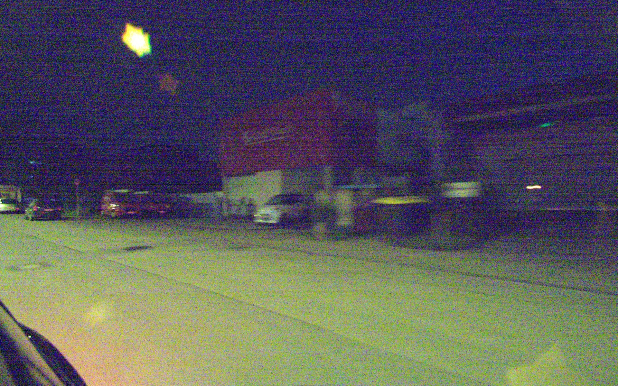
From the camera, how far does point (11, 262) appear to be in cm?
753

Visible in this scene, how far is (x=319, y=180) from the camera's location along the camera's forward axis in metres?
18.2

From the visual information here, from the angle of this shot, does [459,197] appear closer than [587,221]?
Yes

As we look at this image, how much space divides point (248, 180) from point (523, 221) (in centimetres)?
1617

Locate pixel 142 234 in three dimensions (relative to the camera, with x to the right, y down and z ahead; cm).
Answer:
(-669, 172, 1323)

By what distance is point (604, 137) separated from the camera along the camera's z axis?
1425 centimetres

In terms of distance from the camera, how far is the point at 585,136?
48.0 feet

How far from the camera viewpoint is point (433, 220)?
33.5ft

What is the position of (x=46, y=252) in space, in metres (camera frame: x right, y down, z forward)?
(-7.45, 1.69, 9.27)

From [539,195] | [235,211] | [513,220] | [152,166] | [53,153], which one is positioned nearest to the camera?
[513,220]

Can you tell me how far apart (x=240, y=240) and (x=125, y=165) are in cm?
4581

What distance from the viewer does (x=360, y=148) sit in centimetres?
2023

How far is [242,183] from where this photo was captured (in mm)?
22778

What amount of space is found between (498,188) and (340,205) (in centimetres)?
482

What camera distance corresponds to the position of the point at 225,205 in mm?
23846

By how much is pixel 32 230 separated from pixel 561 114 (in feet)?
88.7

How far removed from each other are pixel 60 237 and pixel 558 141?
73.3 ft

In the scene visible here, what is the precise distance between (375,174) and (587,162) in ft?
34.7

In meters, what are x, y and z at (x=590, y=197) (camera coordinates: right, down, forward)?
(13.27, 0.25, 14.86)

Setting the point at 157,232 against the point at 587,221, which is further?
the point at 157,232

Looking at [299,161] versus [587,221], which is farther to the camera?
[299,161]

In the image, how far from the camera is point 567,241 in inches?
334

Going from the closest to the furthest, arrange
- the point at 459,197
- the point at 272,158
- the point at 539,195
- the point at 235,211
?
the point at 459,197
the point at 539,195
the point at 272,158
the point at 235,211
